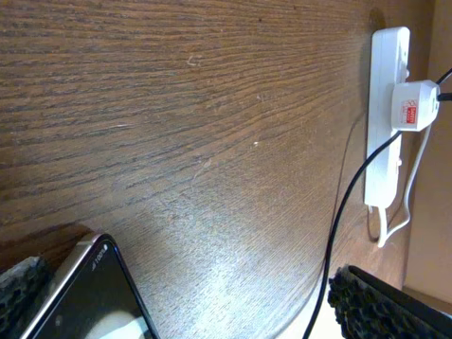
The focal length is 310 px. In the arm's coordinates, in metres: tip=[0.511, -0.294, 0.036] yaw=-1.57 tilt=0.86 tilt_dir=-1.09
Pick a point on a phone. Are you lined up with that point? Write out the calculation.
Phone: at (94, 311)
Spot straight below the gripper: (118, 246)
Offset right in the picture ≈ -0.018 m
Offset up in the picture ≈ -0.016 m
Picture right, in the arm's axes = (cos(yaw), sin(yaw)) = (cos(-1.57), sin(-1.57)) = (0.001, -1.000)
Picture up, in the arm's axes = (-sin(yaw), cos(yaw)) = (1.000, 0.001)
Move = offset right · picture right + offset up · picture up = -0.018 · (0.001, -1.000) + (-0.016) · (1.000, 0.001) = (-0.016, 0.018) m
New position = tip + move = (0.511, -0.294) + (-0.016, 0.018) = (0.495, -0.276) m
Length of the move = √((-0.016)² + 0.018²) = 0.024 m
Lined up (within 0.02 m)? 0.024 ≥ 0.02, so no
